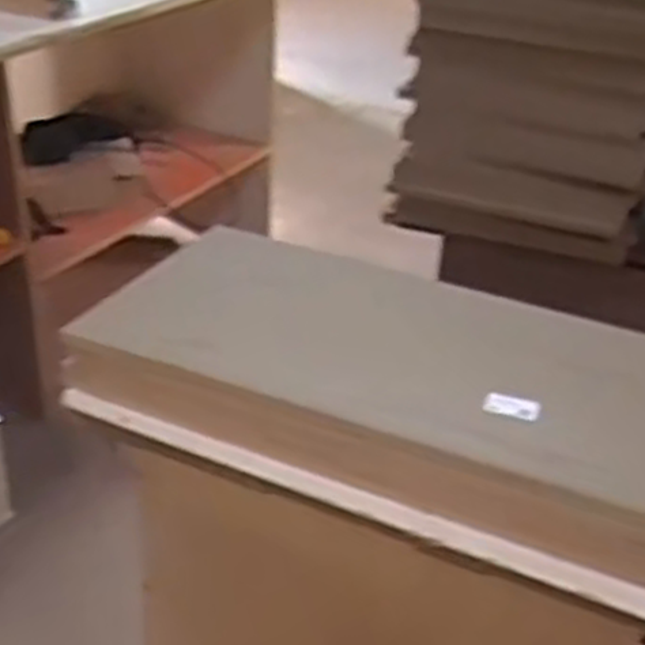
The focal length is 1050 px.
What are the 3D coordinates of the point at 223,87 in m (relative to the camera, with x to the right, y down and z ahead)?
(-0.236, -0.555, 2.571)

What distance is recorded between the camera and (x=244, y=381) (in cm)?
129.8

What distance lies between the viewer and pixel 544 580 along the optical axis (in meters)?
1.07

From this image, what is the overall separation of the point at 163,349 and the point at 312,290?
0.20 m

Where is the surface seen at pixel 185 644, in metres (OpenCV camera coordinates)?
(-0.176, 0.413, 1.311)

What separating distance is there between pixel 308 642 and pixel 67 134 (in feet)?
5.79

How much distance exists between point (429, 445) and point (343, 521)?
0.14 m

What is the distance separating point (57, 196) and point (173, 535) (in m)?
1.08

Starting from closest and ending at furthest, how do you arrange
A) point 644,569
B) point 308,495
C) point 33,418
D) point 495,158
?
point 644,569
point 308,495
point 495,158
point 33,418

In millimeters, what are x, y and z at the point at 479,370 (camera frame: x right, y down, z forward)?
(182, 57, 1217)

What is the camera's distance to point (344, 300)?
1307 millimetres

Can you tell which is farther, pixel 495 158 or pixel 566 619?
pixel 495 158

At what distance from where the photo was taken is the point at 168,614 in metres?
1.30

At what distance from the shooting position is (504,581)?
1098mm

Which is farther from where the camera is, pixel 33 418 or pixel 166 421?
pixel 33 418

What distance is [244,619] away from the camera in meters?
1.24

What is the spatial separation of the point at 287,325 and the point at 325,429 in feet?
0.47

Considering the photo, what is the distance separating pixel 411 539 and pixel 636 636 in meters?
0.25

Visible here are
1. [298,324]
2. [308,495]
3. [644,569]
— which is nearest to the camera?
[644,569]

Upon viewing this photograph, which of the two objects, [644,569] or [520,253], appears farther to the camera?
[520,253]

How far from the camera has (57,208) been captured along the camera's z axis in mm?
2132

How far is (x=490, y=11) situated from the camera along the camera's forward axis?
1572 mm

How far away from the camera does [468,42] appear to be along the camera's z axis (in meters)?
1.60
